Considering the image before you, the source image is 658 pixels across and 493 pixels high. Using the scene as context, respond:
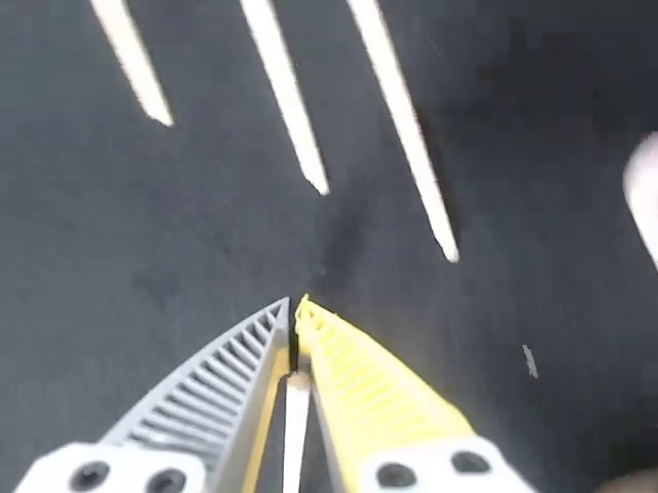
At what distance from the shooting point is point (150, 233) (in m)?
0.24

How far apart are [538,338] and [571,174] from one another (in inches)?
2.81

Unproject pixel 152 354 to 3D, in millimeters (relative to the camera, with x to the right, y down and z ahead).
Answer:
(-89, 62, 253)

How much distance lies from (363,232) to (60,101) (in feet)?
0.55

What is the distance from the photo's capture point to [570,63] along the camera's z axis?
0.18m

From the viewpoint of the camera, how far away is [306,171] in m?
0.21

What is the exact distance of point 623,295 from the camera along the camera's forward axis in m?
0.19

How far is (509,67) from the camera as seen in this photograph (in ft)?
0.62

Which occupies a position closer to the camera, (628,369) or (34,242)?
(628,369)

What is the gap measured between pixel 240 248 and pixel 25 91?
13.9 centimetres

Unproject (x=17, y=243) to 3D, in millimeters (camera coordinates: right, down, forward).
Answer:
(-167, 2, 261)

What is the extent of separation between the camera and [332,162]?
211mm

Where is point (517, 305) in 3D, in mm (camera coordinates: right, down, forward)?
(87, 28, 204)

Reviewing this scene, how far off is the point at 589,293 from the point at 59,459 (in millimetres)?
198

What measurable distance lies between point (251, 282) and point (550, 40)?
6.54 inches

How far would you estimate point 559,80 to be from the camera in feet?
0.61

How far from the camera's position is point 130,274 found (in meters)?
0.25

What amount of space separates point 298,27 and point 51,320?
0.681 ft

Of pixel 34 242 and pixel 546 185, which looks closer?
pixel 546 185

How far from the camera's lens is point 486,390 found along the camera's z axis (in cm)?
21.3
